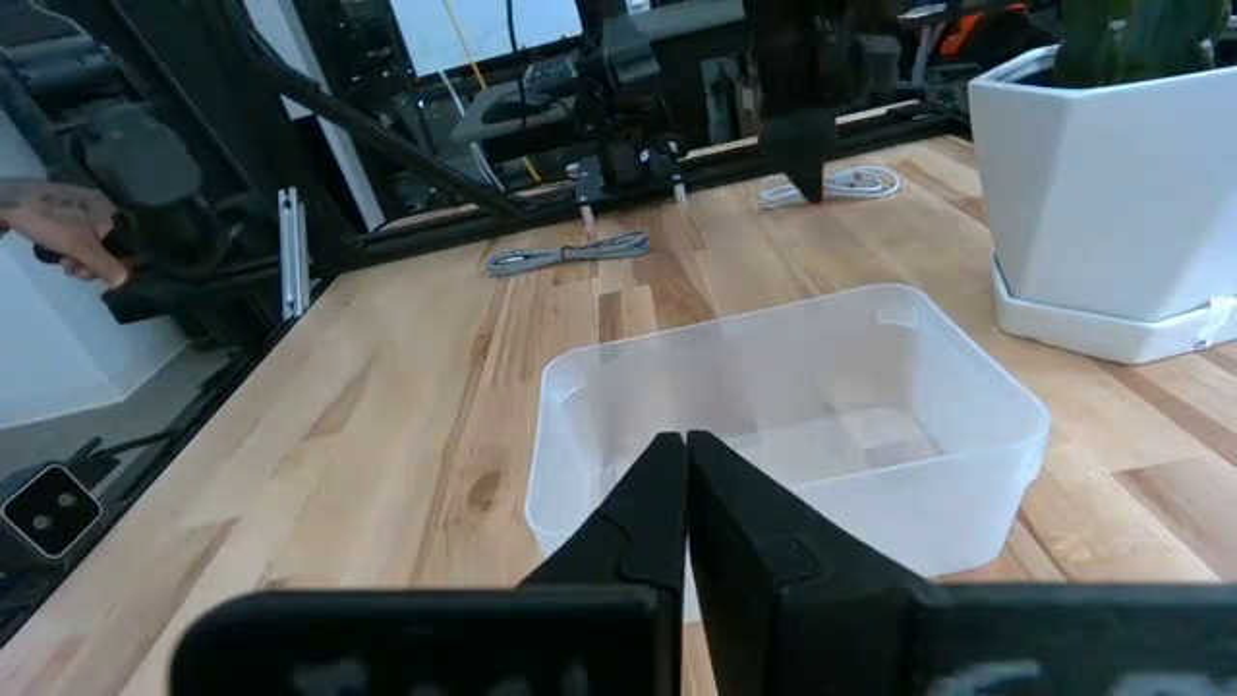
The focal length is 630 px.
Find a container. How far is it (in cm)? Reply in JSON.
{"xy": [839, 383], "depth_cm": 34.7}
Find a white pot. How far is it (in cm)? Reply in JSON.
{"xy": [1110, 157], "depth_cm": 28.2}
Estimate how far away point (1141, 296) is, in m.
0.311
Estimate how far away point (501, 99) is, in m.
1.118
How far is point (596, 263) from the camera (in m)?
0.612
